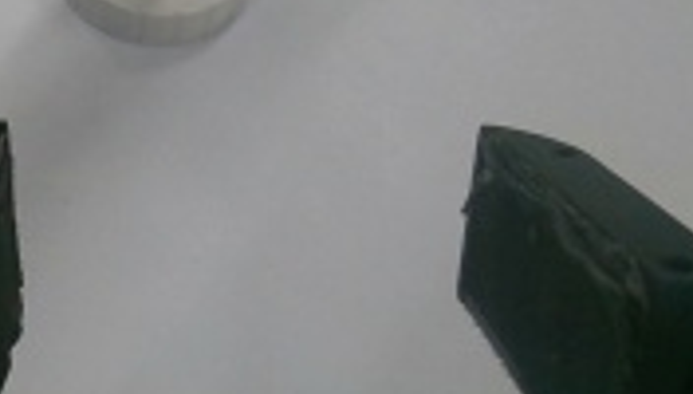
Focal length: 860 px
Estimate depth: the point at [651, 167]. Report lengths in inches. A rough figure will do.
I'd say 11 in.
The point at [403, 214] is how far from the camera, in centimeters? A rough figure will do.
It's about 24 cm away.
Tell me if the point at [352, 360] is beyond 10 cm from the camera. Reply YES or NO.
YES
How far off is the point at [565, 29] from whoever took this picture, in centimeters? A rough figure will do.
28 cm from the camera.
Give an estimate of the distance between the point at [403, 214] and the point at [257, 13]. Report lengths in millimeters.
Estimated: 72 mm.
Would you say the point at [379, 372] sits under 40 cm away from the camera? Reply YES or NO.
YES
